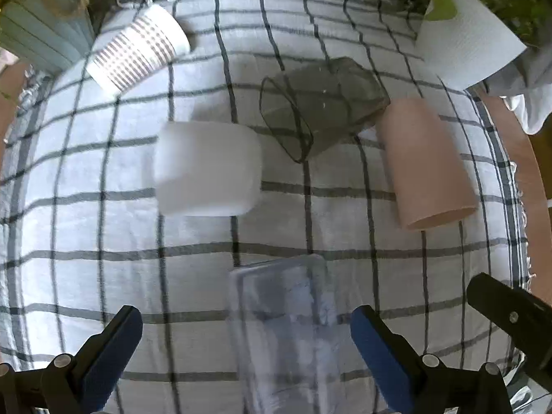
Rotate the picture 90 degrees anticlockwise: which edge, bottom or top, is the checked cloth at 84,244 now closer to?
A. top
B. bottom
B
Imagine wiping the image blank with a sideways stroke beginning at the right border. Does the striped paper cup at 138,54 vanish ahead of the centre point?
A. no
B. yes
A
